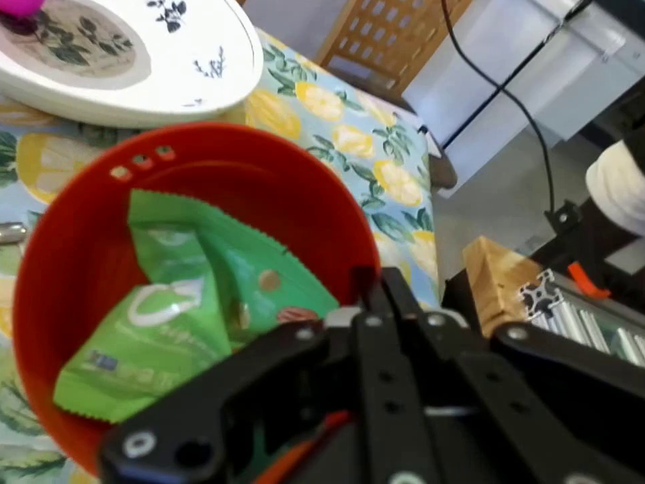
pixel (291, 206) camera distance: 0.20 m
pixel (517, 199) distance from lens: 2.64 m
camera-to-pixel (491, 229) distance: 2.26 m
